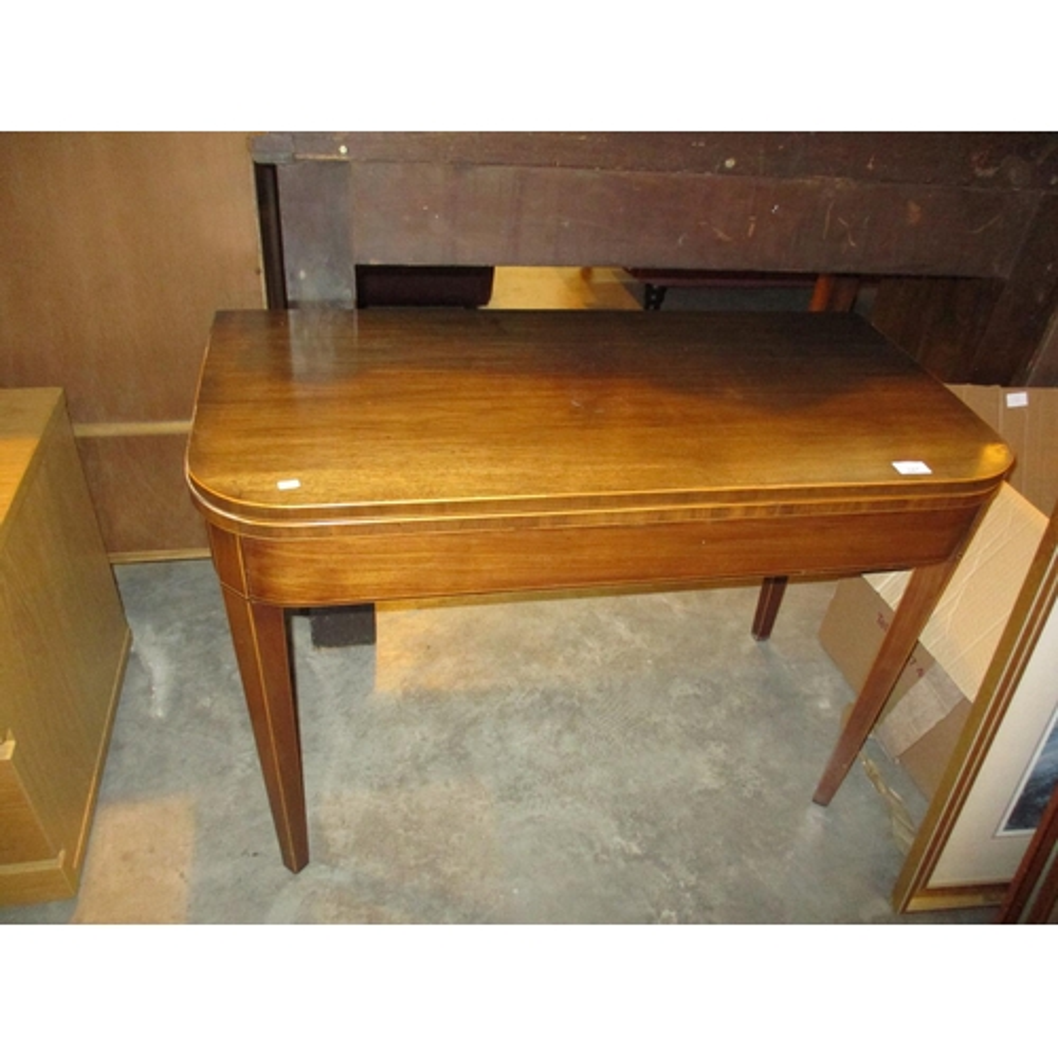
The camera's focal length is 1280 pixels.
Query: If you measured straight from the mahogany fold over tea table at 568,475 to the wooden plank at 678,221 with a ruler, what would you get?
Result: 58 cm
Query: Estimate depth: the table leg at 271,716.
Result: 164 cm
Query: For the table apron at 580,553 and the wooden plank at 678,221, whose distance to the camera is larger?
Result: the wooden plank
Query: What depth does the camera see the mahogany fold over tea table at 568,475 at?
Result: 151 cm
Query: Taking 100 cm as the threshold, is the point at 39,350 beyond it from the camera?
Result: yes
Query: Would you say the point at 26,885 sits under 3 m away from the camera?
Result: yes
